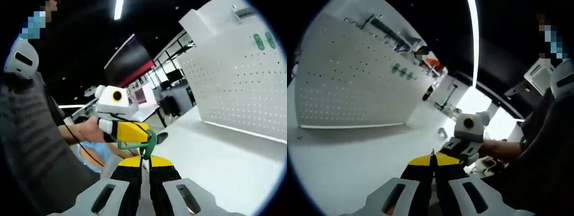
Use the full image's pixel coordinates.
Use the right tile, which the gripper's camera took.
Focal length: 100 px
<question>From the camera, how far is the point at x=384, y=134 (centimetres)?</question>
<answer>44.3 centimetres.</answer>
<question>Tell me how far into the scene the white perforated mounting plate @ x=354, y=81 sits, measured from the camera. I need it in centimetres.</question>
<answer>23.8 centimetres.</answer>
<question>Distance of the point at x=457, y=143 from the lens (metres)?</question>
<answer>0.199 metres.</answer>
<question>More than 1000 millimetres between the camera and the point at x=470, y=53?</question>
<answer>Yep.</answer>
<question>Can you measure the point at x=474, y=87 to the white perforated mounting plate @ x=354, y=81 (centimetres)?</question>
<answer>584.8 centimetres.</answer>
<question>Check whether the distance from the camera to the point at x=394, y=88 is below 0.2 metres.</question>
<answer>Nope.</answer>
